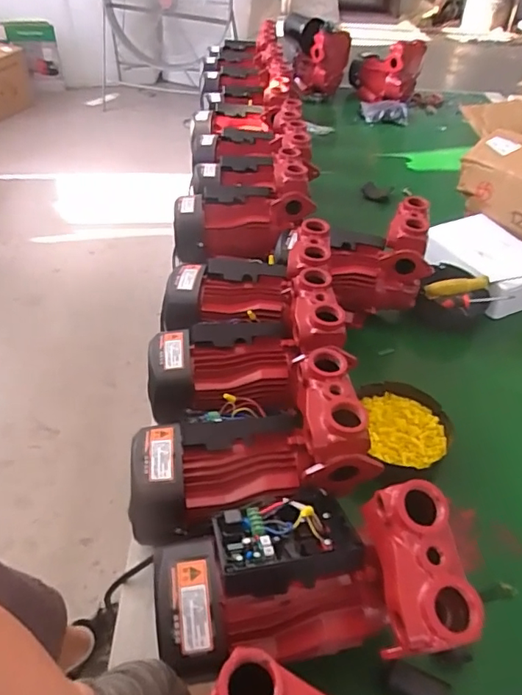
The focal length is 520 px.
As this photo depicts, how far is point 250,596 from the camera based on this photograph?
1.468ft

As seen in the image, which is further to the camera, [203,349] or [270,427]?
[203,349]

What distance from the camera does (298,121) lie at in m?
1.00

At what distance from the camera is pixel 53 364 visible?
69.20 inches

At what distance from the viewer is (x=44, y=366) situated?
1750mm

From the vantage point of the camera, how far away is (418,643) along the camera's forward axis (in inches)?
15.08

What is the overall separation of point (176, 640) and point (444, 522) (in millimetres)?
233

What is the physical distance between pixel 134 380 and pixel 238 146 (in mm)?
876

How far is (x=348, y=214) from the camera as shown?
124.7cm

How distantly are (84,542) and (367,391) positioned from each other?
968 millimetres

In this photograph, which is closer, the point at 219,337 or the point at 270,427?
the point at 270,427

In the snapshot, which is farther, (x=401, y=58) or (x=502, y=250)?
(x=401, y=58)

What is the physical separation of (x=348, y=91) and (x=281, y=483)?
146.7cm

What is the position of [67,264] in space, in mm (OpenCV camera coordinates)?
(-804, -347, 2121)

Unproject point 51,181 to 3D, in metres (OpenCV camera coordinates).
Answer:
(-1.053, -0.835, 2.560)

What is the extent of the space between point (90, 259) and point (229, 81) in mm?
1081

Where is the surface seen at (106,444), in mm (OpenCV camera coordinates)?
(-460, 290, 1544)

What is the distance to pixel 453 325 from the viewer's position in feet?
2.87

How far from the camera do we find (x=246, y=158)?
1.04 meters

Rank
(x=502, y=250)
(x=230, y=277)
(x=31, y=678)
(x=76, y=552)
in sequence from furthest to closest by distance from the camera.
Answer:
(x=76, y=552)
(x=502, y=250)
(x=230, y=277)
(x=31, y=678)

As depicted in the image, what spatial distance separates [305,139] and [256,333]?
465 millimetres

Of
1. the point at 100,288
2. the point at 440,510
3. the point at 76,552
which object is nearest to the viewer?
the point at 440,510

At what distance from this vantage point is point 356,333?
866 millimetres
